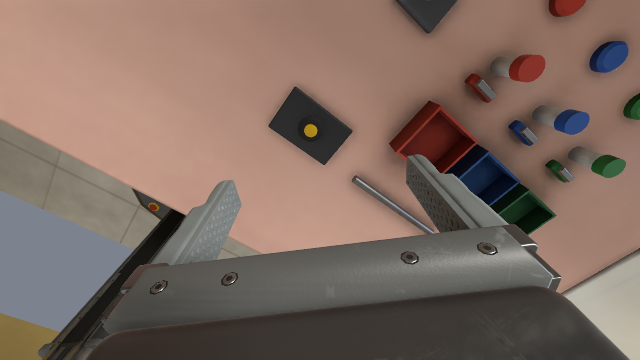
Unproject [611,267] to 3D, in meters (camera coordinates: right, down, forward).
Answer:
(0.514, 0.154, 0.442)

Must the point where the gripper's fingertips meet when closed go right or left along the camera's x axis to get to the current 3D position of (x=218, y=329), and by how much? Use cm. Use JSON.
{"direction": "left", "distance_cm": 2.4}

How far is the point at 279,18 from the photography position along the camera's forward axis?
265 mm

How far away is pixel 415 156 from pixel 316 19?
0.202 metres

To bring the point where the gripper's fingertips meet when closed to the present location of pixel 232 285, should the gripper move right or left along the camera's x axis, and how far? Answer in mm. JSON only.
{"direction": "left", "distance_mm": 24}

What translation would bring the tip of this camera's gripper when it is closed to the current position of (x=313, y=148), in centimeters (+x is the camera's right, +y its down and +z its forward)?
(-0.9, -4.2, 16.3)

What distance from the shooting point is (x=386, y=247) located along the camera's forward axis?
7.3 centimetres

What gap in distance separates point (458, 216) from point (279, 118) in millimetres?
249

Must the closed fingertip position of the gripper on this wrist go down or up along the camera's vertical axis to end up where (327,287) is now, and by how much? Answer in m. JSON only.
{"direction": "down", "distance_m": 0.026}

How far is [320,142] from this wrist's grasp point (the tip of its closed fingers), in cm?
16.7

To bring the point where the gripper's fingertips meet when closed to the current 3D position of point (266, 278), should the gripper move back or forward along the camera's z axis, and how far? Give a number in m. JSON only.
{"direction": "back", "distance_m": 0.095}

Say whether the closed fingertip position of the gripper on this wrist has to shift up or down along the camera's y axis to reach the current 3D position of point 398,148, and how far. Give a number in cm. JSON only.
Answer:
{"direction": "up", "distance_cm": 3.9}

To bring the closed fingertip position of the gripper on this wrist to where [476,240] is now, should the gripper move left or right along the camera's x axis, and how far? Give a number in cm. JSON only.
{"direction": "right", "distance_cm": 4.4}

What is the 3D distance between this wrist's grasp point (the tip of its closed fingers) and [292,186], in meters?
0.200

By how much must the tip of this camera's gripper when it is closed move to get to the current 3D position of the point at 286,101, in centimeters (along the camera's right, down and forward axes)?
(-4.0, -9.4, 13.5)

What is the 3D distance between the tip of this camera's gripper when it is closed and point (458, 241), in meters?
0.102

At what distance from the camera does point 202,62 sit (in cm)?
28.3

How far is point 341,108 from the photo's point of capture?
309 mm

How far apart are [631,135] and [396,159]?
0.311m

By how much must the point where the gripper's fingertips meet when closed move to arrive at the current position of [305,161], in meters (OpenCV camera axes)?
(-0.020, -0.026, 0.178)
